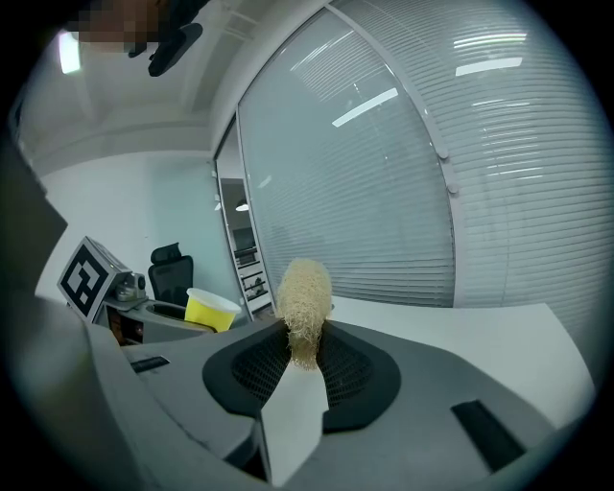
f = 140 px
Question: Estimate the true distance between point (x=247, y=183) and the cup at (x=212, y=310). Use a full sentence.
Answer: The segment joining point (x=247, y=183) and the cup at (x=212, y=310) has a length of 1.07 metres.

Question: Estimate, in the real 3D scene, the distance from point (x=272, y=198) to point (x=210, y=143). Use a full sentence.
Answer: The estimated distance from point (x=210, y=143) to point (x=272, y=198) is 1.78 metres.

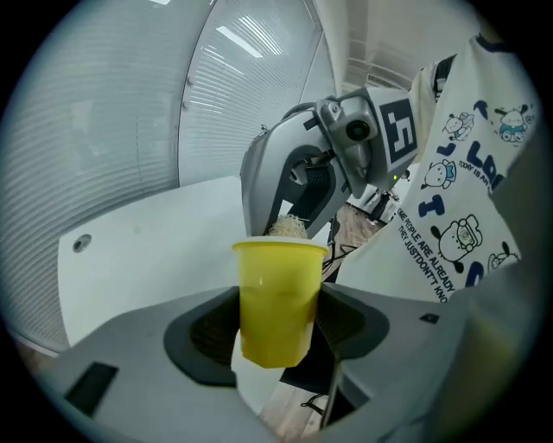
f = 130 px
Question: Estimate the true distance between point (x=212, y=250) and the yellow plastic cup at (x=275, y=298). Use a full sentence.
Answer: The segment joining point (x=212, y=250) and the yellow plastic cup at (x=275, y=298) has a length of 0.25 metres.

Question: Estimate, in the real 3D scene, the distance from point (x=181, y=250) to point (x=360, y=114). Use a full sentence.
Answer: The estimated distance from point (x=360, y=114) to point (x=181, y=250) is 0.35 metres.

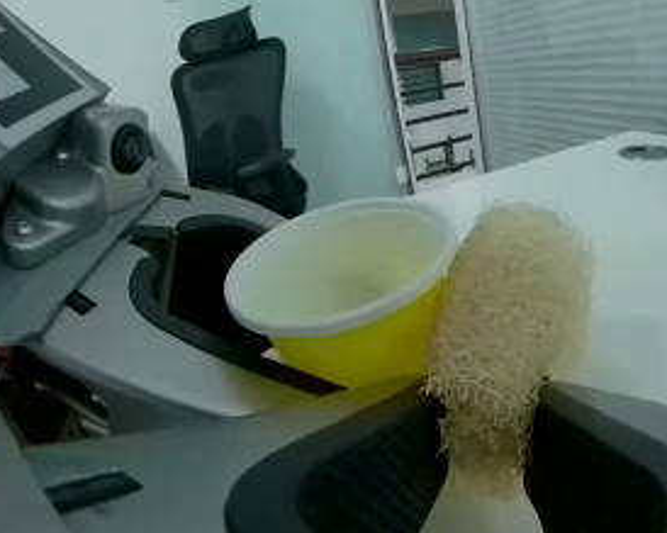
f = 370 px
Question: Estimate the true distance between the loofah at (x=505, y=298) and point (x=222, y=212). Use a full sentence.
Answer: The segment joining the loofah at (x=505, y=298) and point (x=222, y=212) has a length of 0.12 metres.

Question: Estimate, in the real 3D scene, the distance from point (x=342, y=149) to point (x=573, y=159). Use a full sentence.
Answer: The estimated distance from point (x=573, y=159) to point (x=342, y=149) is 1.51 metres.

